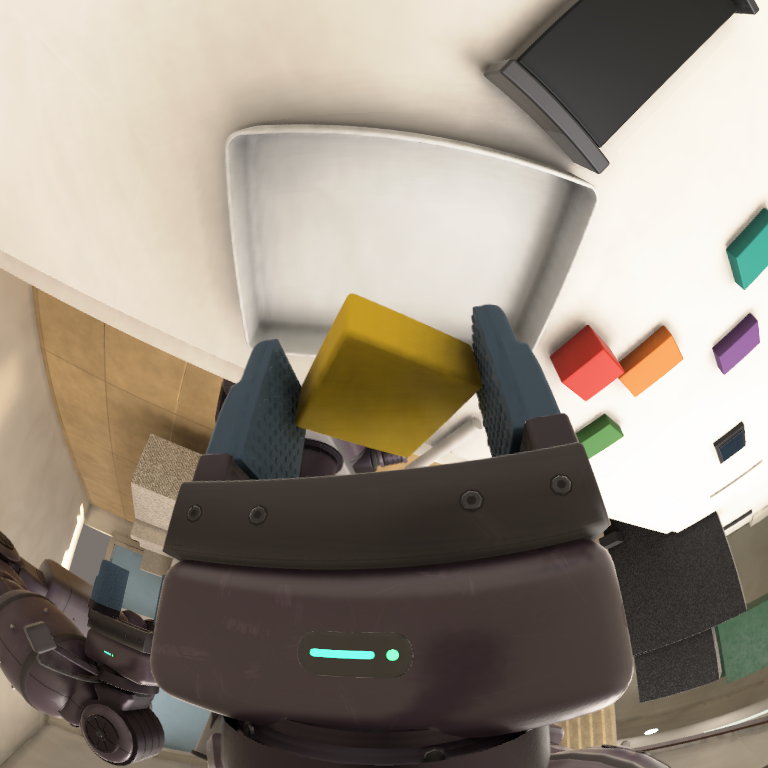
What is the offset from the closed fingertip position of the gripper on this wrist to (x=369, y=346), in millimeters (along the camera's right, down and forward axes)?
(-3, -2, -33)

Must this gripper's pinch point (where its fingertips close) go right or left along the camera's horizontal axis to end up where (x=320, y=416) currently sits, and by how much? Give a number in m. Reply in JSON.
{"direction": "left", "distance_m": 0.021}

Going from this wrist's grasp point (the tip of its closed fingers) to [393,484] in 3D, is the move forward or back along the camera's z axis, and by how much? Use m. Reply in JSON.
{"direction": "back", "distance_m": 0.065}

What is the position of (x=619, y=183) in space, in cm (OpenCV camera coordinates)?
(17.0, -14.4, 17.9)

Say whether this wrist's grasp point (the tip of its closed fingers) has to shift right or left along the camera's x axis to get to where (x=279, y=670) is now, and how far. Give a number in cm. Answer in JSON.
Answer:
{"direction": "left", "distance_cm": 1.7}

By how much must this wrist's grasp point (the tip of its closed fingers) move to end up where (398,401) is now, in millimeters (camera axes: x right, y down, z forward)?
(6, 15, -16)

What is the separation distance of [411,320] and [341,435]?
1.97 inches

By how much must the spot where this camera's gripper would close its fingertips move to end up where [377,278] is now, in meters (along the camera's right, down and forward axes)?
(-0.004, -0.067, 0.112)

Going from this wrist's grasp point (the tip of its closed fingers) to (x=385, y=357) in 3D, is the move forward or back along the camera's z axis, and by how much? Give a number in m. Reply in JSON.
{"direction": "back", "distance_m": 0.030}

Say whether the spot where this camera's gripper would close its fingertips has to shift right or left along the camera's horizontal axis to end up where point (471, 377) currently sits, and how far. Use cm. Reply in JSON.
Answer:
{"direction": "right", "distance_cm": 2.9}

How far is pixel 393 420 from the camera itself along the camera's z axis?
122 mm

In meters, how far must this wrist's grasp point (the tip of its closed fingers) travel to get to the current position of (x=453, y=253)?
0.136

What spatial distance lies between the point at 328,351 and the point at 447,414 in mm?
47

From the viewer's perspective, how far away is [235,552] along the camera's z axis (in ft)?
0.197

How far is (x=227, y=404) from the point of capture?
10.1cm

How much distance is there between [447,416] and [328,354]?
1.88 inches

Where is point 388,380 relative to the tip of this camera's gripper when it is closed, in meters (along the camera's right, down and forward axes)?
(0.002, 0.008, -0.023)

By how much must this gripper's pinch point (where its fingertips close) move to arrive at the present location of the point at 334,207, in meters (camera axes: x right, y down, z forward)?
(-0.031, -0.105, 0.072)

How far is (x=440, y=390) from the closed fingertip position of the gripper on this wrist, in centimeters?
3.0

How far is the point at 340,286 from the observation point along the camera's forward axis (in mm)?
247
